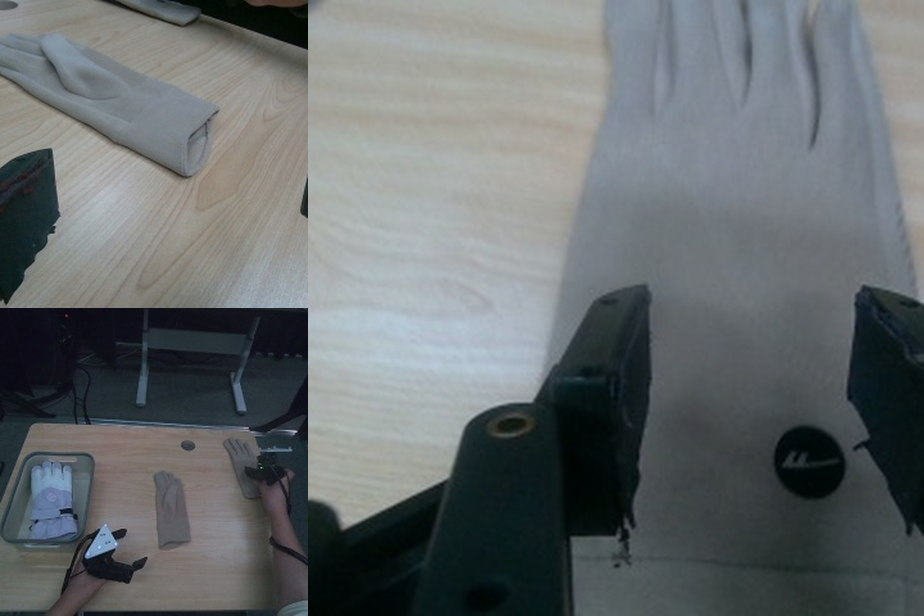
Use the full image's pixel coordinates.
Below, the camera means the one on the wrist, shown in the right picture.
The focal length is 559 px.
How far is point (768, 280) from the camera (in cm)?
14.6
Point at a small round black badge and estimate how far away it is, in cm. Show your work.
Position in the image: (809, 460)
Edges: (810, 427), (810, 499)
Apparent size = 499 - 427 = 72 px
Actual size ≈ 1.6 cm
Distance = focal length × actual size / apparent size = 559 × 1.6 / 72 = 12.4 cm
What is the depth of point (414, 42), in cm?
18.2
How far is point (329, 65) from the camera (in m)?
0.176
